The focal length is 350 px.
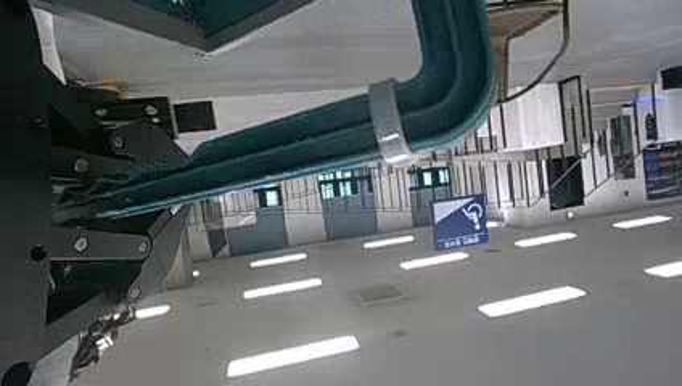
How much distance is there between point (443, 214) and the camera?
144.83 inches

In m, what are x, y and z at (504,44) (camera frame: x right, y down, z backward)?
(0.865, -0.824, -1.863)

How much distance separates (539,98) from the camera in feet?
15.157

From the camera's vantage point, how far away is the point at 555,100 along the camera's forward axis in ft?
15.178

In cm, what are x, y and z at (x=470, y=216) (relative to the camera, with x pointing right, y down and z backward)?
(134.5, 20.4, -368.7)

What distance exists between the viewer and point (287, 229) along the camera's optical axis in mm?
7195

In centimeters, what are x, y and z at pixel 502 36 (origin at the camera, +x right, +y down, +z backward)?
(84.0, -85.1, -182.7)

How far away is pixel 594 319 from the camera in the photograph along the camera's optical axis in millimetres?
3047

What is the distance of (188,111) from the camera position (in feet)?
1.060

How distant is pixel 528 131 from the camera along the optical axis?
4.714m

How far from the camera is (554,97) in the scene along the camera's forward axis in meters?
4.614

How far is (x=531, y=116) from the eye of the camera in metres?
4.671
